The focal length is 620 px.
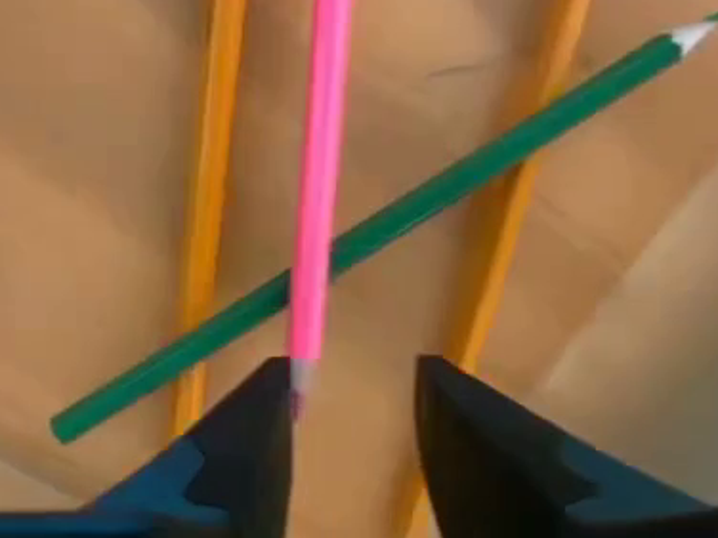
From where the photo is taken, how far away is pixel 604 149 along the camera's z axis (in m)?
0.159

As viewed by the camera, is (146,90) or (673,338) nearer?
(146,90)

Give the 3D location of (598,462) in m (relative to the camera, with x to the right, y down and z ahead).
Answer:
(0.026, 0.021, 0.070)

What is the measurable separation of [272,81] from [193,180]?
2.8 centimetres

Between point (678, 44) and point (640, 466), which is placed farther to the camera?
point (640, 466)

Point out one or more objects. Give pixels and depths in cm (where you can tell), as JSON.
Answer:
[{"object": "pink pencil", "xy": [325, 123]}, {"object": "green pencil", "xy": [442, 189], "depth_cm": 14.8}]

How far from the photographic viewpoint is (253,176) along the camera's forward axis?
0.466 feet

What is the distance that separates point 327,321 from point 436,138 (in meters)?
0.052

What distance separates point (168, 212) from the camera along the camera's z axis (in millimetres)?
142

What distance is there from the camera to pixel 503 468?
0.072m

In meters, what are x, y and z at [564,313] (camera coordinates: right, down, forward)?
(0.053, 0.012, 0.168)

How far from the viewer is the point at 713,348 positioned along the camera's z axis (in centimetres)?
17.9

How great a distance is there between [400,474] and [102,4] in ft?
0.453

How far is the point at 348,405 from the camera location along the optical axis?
0.530 feet

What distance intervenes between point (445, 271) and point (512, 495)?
9.3 cm

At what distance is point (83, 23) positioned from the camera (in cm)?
12.8

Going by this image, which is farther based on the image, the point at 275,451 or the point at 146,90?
the point at 146,90

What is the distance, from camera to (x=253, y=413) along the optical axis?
0.261ft
